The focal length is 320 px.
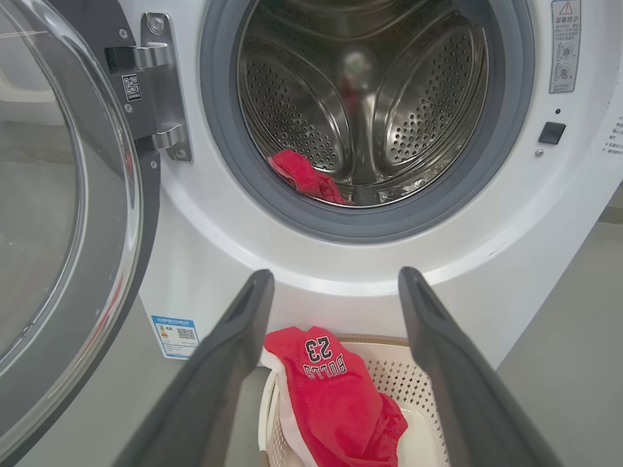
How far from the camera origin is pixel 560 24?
260mm

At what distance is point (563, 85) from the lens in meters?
0.286

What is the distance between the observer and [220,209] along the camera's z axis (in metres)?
0.404

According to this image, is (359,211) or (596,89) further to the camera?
(359,211)

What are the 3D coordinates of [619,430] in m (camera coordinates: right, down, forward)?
(0.591, 0.378, 0.516)

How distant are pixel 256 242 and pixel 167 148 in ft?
0.507

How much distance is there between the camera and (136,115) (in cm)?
29.0

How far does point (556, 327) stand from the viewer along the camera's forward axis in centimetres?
71.4

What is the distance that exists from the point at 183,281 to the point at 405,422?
15.97 inches

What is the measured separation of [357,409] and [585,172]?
0.401 metres

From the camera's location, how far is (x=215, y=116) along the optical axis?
34.3cm

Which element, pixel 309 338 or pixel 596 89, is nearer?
pixel 596 89

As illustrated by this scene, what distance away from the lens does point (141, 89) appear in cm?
29.1

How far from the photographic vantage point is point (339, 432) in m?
0.424

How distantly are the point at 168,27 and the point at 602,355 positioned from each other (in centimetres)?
100.7

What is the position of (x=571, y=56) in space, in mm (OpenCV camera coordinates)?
(240, -165, 271)

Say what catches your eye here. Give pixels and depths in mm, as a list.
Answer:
- metal hinge (157,84): 316 mm

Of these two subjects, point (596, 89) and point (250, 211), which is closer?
point (596, 89)
